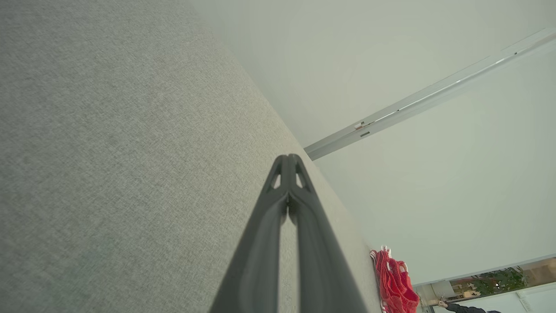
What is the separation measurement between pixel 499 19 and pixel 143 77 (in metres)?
0.822

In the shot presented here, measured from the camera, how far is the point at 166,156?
195mm

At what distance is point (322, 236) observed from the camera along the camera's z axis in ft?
0.203

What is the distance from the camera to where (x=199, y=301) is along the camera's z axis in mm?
169

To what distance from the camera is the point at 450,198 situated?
2.782 ft

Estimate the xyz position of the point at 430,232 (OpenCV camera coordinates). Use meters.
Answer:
(0.717, 0.385, 0.971)

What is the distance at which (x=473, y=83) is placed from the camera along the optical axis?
2.001 ft

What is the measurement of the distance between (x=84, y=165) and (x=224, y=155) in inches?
5.23

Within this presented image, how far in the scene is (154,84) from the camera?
0.720ft

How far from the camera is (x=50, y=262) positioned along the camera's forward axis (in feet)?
0.371

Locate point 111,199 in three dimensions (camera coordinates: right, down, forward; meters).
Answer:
(-0.120, 0.036, 0.149)

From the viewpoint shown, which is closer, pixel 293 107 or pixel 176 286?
pixel 176 286

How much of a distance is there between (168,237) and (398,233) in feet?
3.698

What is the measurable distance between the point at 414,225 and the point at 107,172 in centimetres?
116.2

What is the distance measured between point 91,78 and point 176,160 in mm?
96

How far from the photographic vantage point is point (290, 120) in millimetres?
787

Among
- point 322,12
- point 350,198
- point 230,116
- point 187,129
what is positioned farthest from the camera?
point 350,198

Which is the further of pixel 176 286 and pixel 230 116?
pixel 230 116

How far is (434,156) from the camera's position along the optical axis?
2.507ft

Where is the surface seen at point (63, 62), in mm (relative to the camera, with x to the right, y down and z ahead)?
(-169, -69, 157)

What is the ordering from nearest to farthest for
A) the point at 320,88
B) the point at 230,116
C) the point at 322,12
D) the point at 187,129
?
1. the point at 187,129
2. the point at 230,116
3. the point at 322,12
4. the point at 320,88

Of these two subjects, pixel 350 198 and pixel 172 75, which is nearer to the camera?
pixel 172 75

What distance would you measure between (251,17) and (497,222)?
1276 mm
